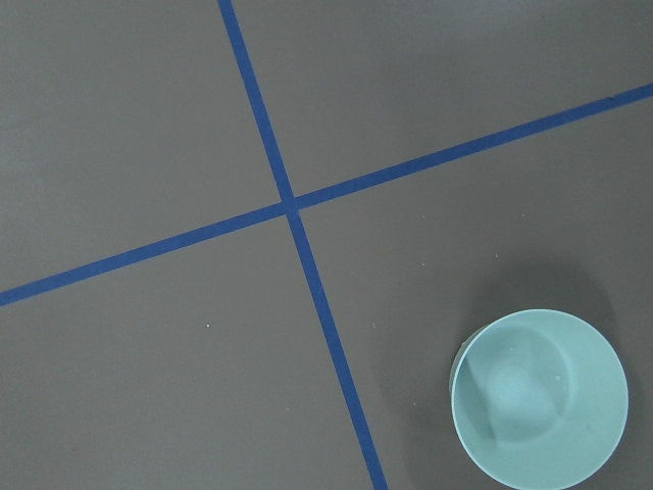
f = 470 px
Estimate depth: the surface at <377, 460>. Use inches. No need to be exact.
14 in
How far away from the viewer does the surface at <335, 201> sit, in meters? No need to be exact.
0.37 m
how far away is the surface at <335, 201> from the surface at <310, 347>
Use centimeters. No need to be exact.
11 cm
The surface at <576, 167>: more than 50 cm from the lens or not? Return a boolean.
False
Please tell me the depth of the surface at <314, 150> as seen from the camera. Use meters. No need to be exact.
0.37 m
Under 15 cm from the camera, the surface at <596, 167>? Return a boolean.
False
